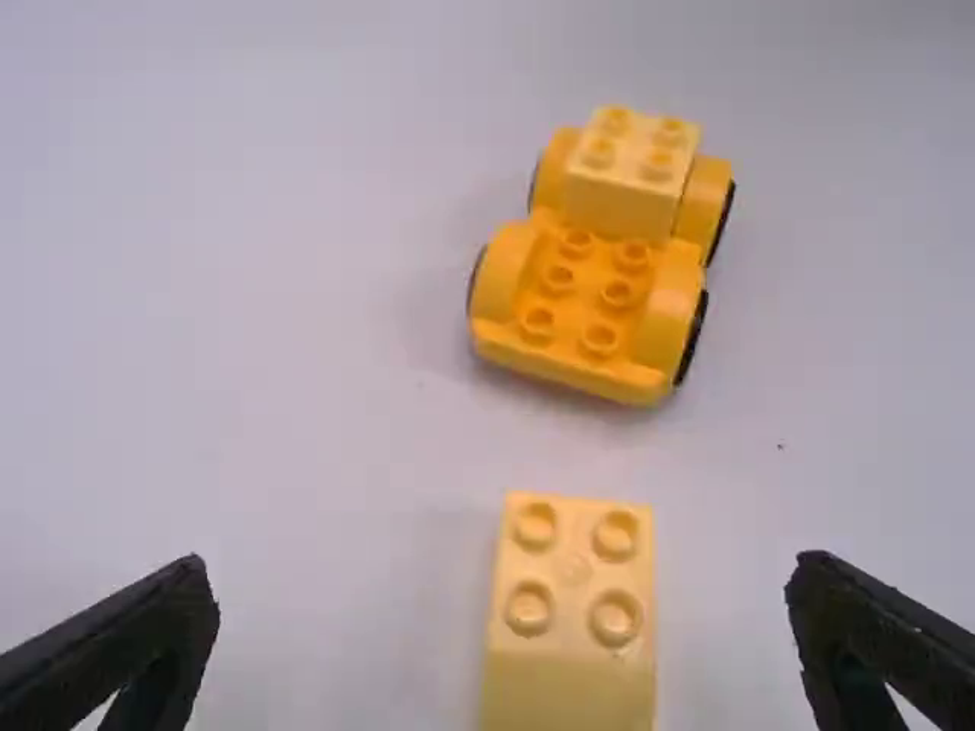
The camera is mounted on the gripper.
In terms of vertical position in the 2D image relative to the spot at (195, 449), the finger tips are further down.
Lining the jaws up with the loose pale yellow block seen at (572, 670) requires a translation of 0.013 meters to the right and 0.024 meters down.
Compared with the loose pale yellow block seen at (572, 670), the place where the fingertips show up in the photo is higher.
